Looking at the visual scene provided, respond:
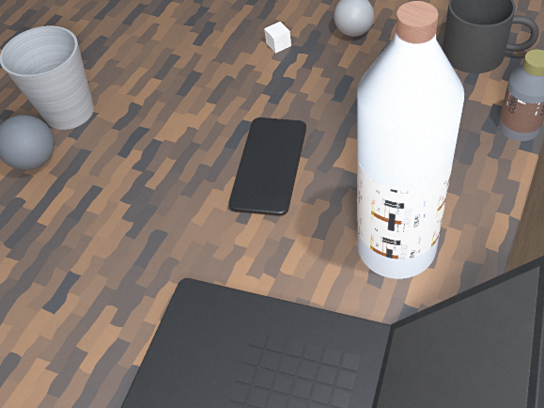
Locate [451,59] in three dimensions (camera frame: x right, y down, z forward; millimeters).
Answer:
(243, -196, 870)

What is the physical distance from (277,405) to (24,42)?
0.546 metres

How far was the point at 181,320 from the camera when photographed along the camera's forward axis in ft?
2.230

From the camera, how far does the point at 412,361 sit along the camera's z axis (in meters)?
0.577

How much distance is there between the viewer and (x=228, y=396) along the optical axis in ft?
2.056

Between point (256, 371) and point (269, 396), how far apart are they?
0.028m

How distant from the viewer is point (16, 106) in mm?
911

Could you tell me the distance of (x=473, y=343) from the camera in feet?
1.668

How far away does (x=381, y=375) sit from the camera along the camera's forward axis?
616mm

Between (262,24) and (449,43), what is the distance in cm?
27.8

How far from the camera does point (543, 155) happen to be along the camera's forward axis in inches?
69.54

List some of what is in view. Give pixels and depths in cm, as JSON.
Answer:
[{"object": "bottle", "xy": [527, 97], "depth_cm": 73.0}, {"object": "mug", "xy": [478, 39], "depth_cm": 81.9}, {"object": "ball", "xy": [353, 15], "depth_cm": 88.8}]

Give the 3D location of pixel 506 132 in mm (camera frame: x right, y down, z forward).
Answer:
(290, -89, 789)

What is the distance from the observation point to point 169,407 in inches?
24.68
